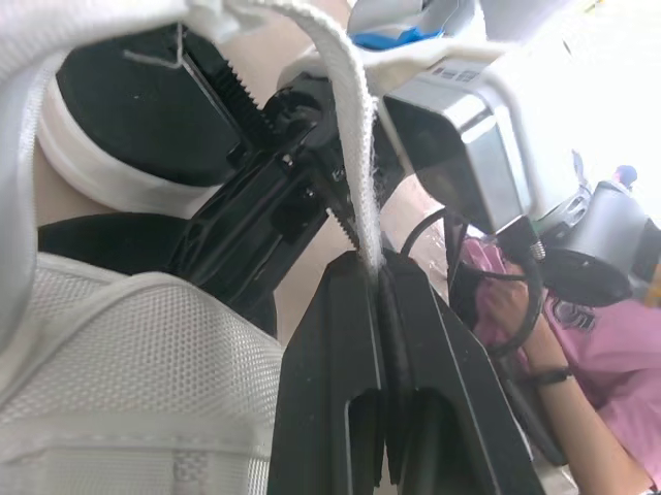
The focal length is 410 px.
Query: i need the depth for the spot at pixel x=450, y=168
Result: 10.7 cm
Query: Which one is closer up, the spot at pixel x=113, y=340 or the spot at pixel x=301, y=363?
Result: The spot at pixel x=301, y=363
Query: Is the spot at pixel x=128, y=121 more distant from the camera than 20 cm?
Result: No
